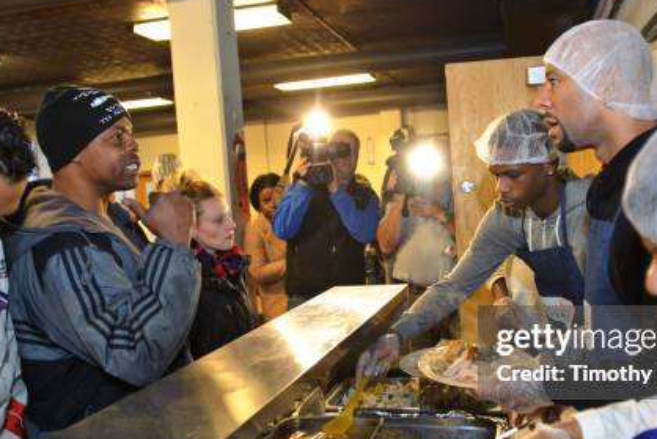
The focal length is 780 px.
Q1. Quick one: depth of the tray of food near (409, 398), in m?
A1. 1.963 m.

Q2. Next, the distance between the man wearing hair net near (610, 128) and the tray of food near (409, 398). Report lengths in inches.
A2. 32.1 in.

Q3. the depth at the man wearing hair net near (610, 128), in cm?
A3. 168.5 cm.

